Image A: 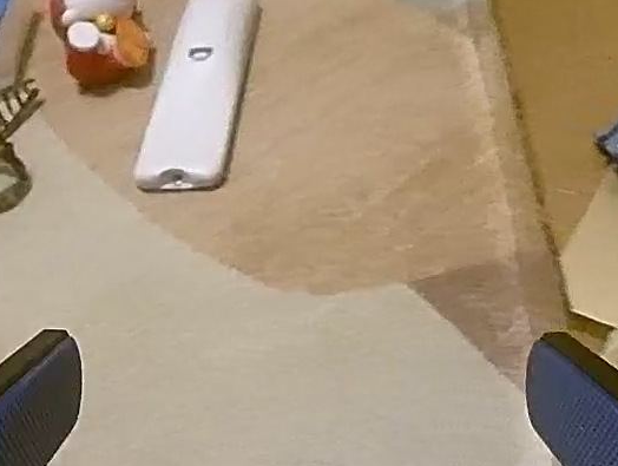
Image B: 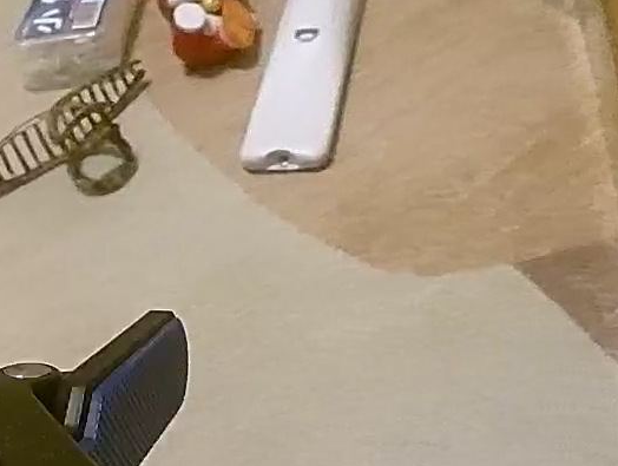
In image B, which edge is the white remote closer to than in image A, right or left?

Right

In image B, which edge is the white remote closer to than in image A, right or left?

Right

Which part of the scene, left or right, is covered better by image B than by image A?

Left

